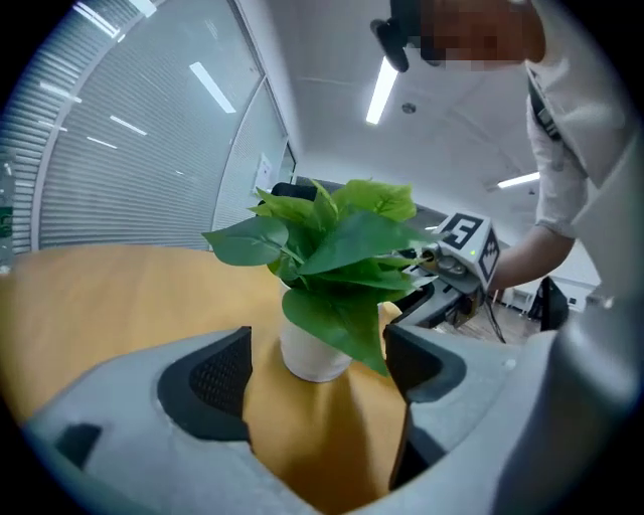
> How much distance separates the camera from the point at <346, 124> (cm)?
Depth: 257.0 cm.
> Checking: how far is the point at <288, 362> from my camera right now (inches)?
That's 5.6 in.
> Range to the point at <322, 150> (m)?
3.010 m.
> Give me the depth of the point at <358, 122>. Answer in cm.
Estimated at 247.8 cm.
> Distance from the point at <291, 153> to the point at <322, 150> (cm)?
Looks like 88.2 cm.
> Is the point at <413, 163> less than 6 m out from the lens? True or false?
True.
